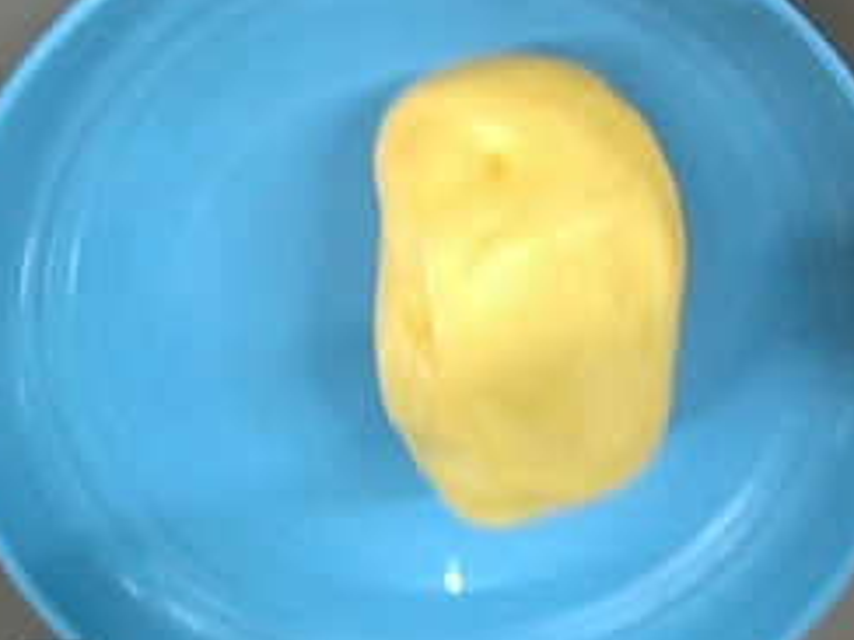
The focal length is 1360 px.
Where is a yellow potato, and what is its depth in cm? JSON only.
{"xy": [533, 232], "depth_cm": 23.7}
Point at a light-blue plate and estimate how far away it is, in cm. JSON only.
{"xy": [190, 480], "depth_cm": 29.3}
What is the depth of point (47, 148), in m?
0.26
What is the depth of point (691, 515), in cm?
30.4
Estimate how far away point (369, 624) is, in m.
0.31
